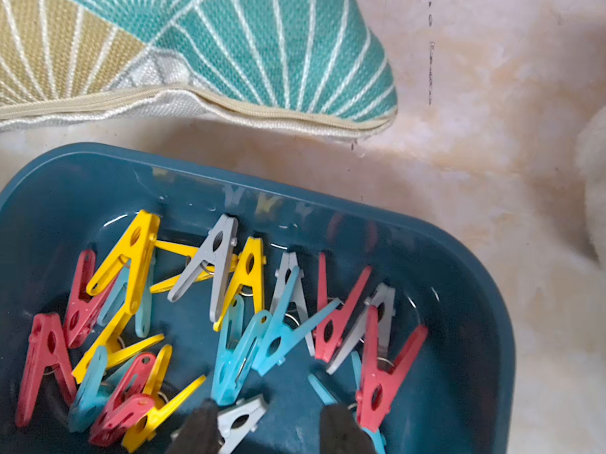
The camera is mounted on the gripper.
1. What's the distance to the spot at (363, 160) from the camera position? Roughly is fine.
231 mm.
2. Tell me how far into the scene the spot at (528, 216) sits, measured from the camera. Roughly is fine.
221 mm.
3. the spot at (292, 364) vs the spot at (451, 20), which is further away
The spot at (451, 20).
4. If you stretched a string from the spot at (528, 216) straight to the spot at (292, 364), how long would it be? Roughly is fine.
162 mm.
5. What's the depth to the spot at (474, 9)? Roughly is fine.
251 mm.
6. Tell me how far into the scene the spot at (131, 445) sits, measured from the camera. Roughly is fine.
183 mm.
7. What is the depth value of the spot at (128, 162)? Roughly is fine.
166 mm.
